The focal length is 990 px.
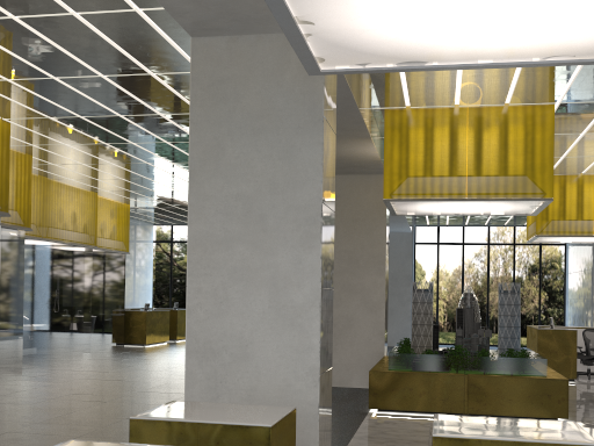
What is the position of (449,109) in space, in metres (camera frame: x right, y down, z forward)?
(2.83, -2.12, 19.45)

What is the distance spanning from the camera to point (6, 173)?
2088cm

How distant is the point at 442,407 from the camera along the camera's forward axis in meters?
19.4

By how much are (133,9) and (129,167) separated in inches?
634

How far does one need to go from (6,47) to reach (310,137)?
5.51 metres

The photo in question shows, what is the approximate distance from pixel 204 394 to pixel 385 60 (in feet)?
17.1

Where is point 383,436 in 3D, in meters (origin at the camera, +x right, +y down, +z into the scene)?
(1.38, 3.51, 16.45)

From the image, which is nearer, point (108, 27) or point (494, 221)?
point (108, 27)

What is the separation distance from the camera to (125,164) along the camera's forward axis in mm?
27842

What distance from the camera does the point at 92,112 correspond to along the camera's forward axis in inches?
780

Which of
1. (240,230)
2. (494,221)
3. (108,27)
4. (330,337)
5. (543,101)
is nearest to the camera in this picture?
(240,230)

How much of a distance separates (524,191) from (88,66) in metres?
8.41

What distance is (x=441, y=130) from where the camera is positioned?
19443mm

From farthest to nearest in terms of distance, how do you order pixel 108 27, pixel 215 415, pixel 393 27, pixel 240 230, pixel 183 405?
pixel 108 27
pixel 240 230
pixel 183 405
pixel 215 415
pixel 393 27

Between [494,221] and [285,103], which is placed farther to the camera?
[494,221]

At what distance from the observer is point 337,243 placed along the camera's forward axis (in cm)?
2548

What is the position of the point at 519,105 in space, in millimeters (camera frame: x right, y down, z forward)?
(4051, -2157, 19241)

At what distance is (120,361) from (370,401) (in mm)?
14044

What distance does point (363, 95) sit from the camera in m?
17.6

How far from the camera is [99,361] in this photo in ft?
103

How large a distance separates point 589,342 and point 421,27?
25.6m

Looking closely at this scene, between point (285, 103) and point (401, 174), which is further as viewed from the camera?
point (401, 174)

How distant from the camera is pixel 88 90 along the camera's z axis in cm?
1767
